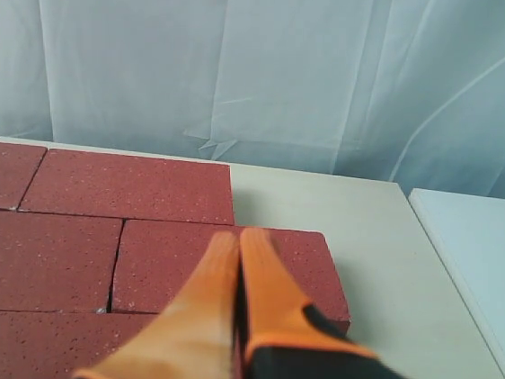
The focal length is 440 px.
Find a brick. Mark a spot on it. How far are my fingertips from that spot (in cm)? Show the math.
Where the fingertips would meet: pixel (242, 263), depth ≈ 12.0 cm
Brick: pixel (75, 182), depth ≈ 52.5 cm
Forward = object depth - fingertip depth = 52.5 - 12.0 = 40.5 cm
Right of the fingertips ≈ -19.9 cm
Down from the fingertips ≈ 1.1 cm
Straight-line distance = √(forward² + right² + down²) = √(40.5² + (-19.9)² + 1.1²) = 45.1 cm
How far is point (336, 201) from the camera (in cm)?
66.7
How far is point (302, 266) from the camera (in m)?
0.482
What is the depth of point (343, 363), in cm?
6.3
